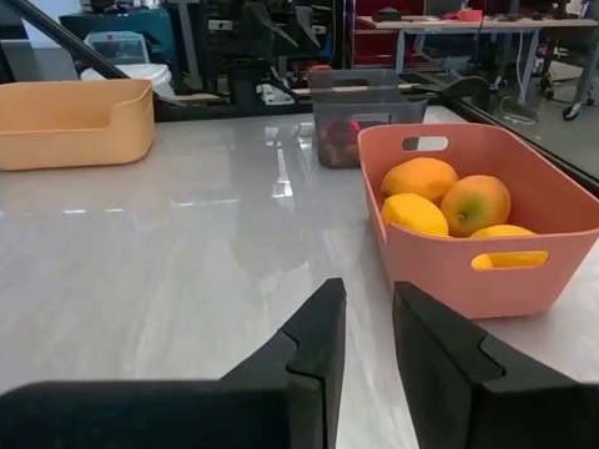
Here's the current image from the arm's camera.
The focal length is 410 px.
sensor-to-point at 412,265 distance: 24.8 centimeters.
foreground pick, the point at 572,144 vs the point at 97,36: The point at 97,36.
the point at 28,96 depth (from camera): 58.8 centimeters.
farther from viewpoint the point at 469,432 vs the point at 298,141: The point at 298,141.
camera depth of the point at 156,115: 68.3 centimeters.
